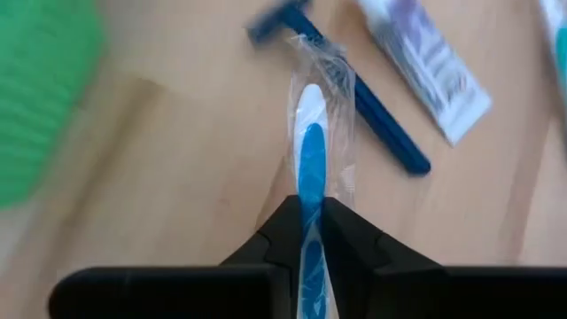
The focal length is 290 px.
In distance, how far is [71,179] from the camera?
0.13 metres

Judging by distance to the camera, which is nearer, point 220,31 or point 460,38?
point 220,31

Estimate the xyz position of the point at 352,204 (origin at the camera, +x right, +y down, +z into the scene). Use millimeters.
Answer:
(33, 21, 145)

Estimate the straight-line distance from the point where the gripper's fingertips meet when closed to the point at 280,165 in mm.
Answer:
41

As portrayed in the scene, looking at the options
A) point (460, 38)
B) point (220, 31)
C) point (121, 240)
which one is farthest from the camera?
point (460, 38)

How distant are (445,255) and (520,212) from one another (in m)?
0.05

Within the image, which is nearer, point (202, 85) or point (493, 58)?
point (202, 85)

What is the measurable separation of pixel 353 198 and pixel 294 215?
67mm

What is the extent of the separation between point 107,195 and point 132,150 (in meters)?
0.02

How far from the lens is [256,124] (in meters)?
0.14

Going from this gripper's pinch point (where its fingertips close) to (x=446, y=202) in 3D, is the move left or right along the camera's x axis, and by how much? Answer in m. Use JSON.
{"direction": "right", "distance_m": 0.077}

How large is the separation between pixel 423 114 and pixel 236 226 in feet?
0.38

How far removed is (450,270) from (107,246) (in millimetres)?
139

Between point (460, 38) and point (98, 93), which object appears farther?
point (460, 38)

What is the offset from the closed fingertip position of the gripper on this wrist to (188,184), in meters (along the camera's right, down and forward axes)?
(-0.057, -0.008, 0.027)

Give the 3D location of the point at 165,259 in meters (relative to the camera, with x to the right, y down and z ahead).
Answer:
(-0.055, 0.044, 0.131)

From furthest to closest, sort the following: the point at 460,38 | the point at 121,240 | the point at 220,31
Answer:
the point at 460,38, the point at 220,31, the point at 121,240

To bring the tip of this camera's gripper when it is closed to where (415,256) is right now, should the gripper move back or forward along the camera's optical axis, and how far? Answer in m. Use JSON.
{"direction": "back", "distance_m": 0.047}

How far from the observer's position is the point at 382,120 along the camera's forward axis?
0.14 meters

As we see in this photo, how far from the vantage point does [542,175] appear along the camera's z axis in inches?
6.47

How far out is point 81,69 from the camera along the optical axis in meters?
0.13

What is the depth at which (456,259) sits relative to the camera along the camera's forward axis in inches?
5.90

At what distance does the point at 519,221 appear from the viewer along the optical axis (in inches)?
6.22

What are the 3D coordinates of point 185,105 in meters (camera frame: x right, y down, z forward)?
(-0.050, -0.028, 0.142)

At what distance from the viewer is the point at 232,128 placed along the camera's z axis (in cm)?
14.4

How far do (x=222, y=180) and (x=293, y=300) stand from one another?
77 millimetres

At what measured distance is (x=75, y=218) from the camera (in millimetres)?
128
